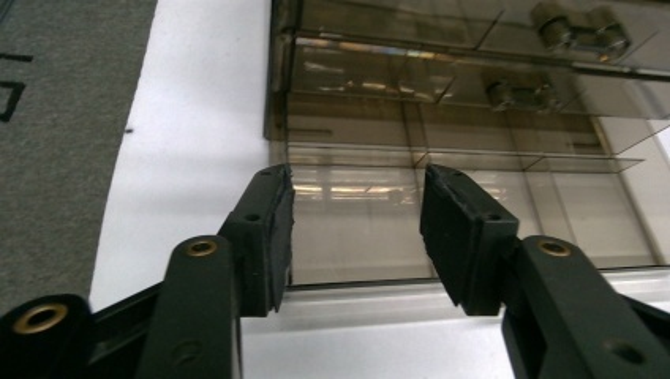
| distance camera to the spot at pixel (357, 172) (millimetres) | 186 |
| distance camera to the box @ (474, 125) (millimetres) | 216 |
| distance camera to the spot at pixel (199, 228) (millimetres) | 158 |
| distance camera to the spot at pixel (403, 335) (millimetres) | 156 |
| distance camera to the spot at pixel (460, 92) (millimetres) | 162 |
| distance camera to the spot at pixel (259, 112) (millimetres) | 191 |
